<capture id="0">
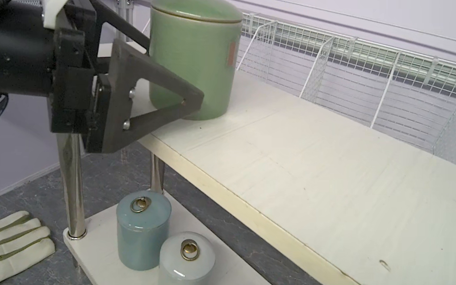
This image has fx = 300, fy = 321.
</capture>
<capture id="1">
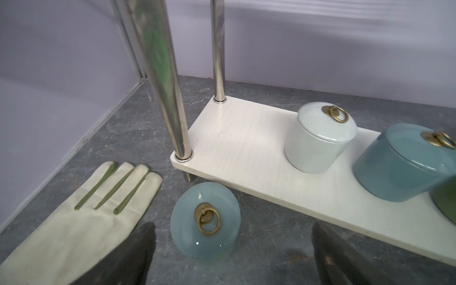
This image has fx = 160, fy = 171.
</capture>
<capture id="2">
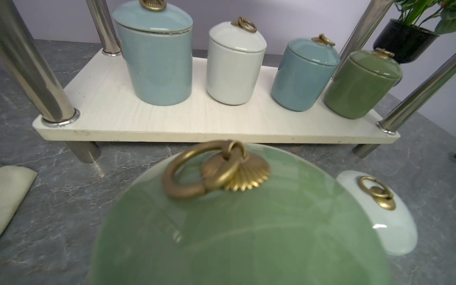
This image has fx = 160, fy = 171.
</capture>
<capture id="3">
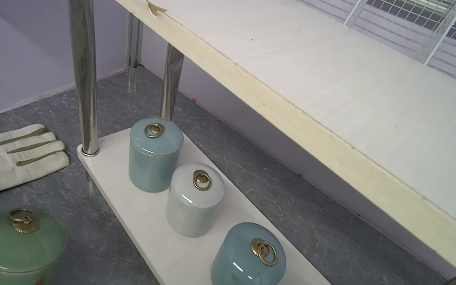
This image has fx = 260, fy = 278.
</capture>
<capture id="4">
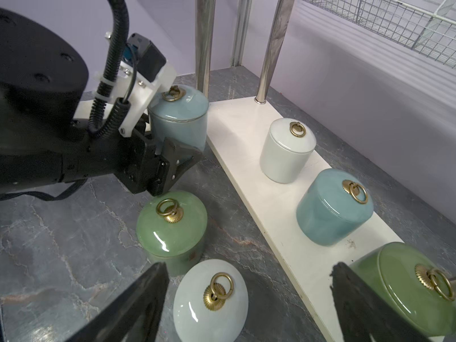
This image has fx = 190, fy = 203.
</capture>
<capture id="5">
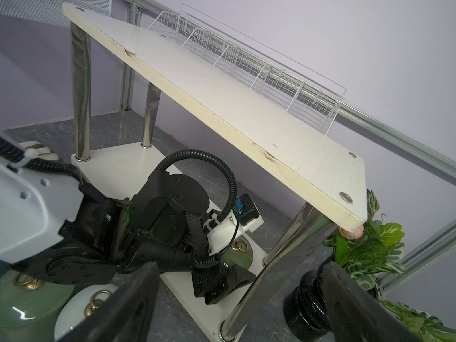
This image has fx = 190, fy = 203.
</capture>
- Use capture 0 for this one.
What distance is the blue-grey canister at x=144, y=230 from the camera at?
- 16.4 inches
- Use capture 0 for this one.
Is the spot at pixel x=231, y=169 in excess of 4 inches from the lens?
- Yes
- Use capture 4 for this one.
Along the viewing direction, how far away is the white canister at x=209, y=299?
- 7.5 inches
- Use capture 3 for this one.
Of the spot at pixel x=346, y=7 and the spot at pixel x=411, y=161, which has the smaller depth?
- The spot at pixel x=411, y=161
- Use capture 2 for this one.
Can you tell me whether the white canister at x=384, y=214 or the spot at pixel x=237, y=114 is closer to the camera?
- The white canister at x=384, y=214
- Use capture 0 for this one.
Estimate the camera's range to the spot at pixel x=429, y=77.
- 18.8 inches
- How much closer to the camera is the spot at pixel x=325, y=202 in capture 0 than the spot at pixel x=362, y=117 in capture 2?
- 2.8 inches
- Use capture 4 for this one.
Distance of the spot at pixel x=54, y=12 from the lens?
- 16.5 inches
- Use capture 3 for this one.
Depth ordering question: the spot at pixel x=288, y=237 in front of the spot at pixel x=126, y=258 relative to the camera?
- No
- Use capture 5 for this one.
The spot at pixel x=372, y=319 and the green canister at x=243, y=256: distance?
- 11.0 inches
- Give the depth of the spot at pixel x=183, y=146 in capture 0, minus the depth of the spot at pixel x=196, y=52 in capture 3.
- 2.4 inches
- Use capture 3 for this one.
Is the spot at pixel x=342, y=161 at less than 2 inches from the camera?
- No
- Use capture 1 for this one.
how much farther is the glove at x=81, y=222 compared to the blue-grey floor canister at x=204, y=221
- 2.7 inches
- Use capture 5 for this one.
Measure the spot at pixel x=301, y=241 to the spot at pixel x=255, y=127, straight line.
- 4.8 inches
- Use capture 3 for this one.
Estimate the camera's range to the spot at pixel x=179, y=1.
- 7.9 inches
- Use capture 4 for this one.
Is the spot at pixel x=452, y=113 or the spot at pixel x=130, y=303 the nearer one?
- The spot at pixel x=130, y=303
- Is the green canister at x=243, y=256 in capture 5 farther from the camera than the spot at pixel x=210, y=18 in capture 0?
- Yes
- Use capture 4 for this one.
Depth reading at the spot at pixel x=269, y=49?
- 13.9 inches
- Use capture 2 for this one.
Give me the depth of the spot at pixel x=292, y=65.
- 8.6 inches
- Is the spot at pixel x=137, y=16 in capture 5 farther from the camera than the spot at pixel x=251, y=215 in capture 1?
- Yes
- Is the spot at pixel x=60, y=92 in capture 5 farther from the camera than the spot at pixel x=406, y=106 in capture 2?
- Yes
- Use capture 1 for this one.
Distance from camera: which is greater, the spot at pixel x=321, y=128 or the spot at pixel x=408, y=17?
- The spot at pixel x=408, y=17
